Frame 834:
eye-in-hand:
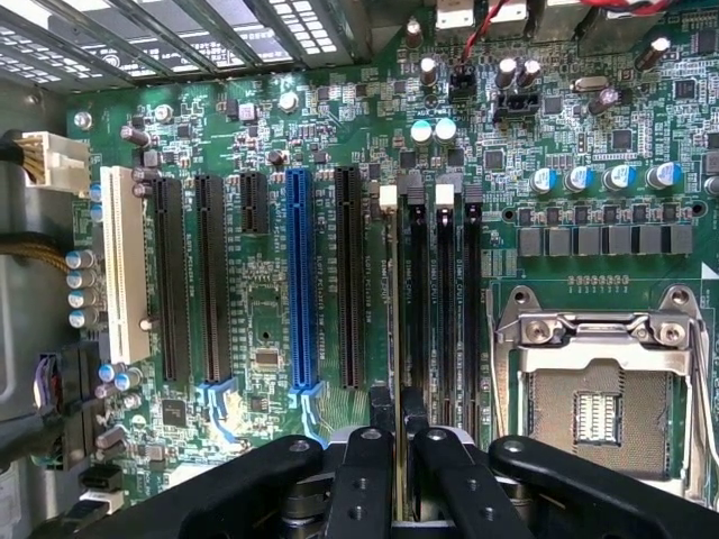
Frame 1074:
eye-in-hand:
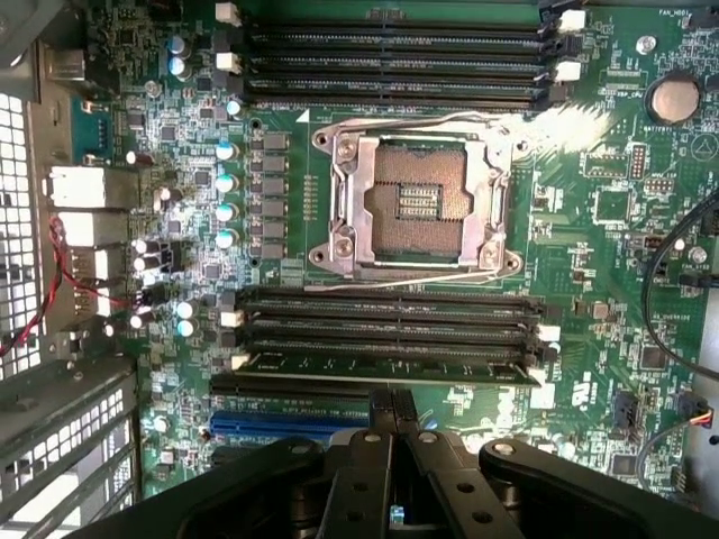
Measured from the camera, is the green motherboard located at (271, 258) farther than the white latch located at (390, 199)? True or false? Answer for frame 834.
true
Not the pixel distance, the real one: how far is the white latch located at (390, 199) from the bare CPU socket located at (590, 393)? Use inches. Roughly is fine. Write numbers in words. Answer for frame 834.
four inches
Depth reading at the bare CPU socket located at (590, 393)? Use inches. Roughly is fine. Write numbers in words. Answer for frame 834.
seven inches
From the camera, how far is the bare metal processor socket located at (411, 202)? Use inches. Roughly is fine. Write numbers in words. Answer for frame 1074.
eight inches
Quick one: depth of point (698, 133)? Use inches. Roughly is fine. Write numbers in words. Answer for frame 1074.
eight inches
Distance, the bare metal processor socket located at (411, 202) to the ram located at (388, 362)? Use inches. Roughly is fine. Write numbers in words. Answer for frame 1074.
three inches
